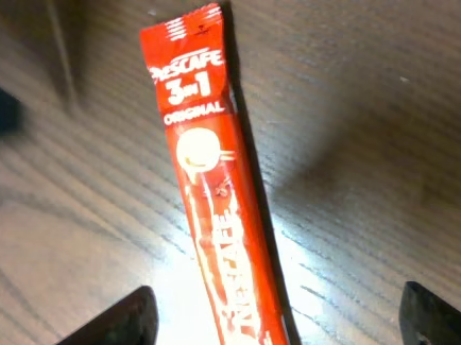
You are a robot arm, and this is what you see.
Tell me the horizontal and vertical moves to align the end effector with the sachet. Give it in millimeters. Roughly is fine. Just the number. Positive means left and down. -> [+21, -12]
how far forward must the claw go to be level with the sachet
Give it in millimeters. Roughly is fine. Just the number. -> 45
